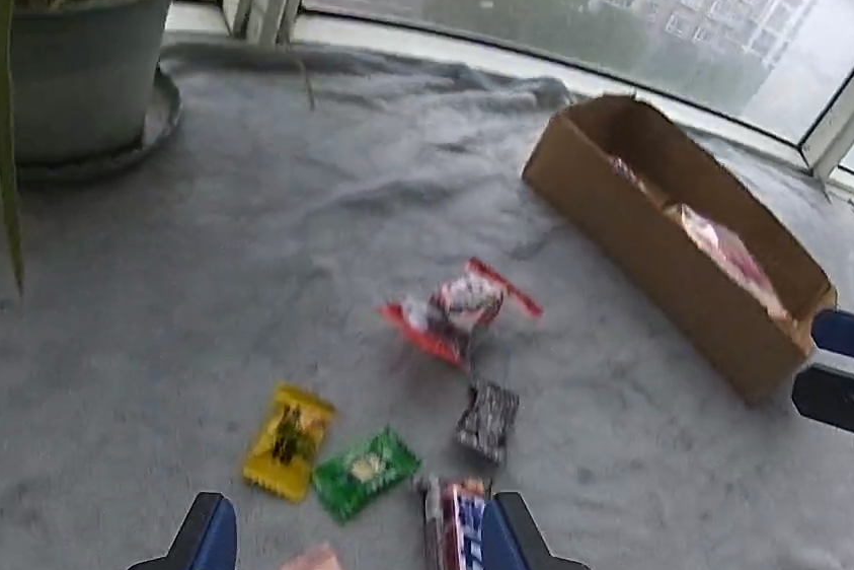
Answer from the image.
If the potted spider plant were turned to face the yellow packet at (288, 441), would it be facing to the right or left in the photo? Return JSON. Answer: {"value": "right"}
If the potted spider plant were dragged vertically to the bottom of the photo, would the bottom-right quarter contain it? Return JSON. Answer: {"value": "no"}
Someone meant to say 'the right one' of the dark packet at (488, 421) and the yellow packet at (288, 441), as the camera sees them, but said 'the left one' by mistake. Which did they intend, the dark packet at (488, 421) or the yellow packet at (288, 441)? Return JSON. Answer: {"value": "the dark packet"}
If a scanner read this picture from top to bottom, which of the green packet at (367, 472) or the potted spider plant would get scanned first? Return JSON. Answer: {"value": "the potted spider plant"}
